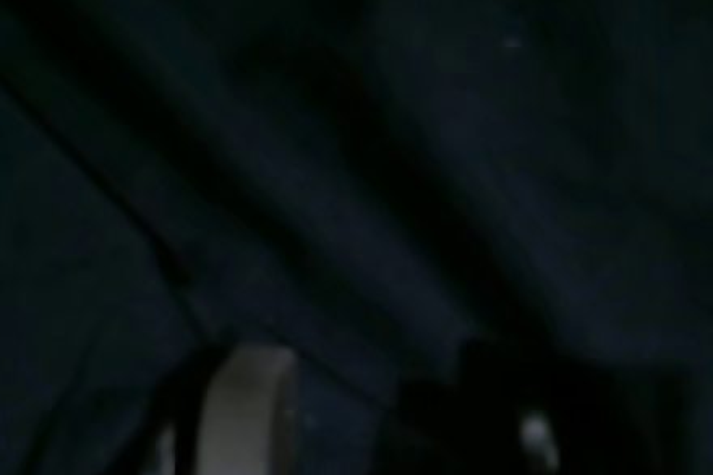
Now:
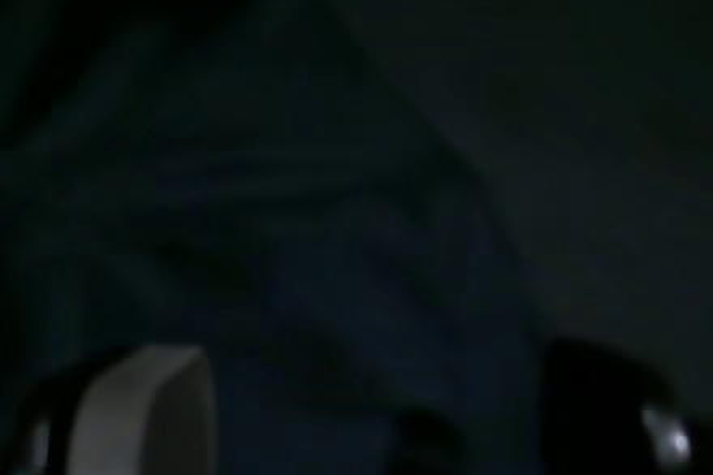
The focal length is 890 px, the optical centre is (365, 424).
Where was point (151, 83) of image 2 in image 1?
out of view
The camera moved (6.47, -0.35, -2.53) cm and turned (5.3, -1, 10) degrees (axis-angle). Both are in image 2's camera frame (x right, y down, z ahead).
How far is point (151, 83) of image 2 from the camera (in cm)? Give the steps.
Match in image 1: out of view, so can't triangulate
Depth by eye ≈ 28.0 cm
